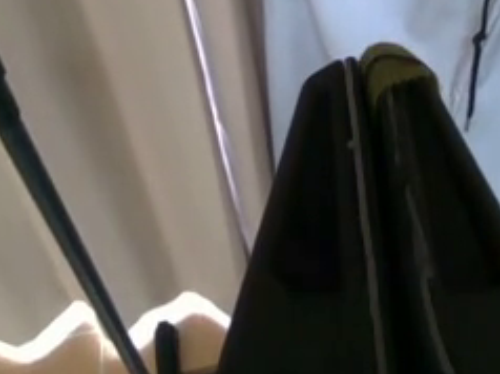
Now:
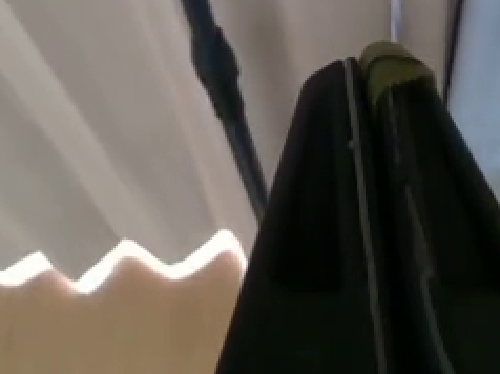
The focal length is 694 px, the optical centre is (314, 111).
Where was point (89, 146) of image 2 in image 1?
out of view
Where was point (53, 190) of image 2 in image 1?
out of view
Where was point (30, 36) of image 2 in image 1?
out of view
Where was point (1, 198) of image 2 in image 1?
out of view
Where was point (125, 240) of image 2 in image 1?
out of view
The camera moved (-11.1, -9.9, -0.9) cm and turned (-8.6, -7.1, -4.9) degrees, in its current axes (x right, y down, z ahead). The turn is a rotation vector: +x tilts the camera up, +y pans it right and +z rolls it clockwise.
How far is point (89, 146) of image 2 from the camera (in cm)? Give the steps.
Same point in image 1: out of view, so can't triangulate
Depth by eye ≈ 98.6 cm
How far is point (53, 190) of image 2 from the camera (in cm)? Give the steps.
Same point in image 1: out of view, so can't triangulate
Depth by eye ≈ 115.6 cm
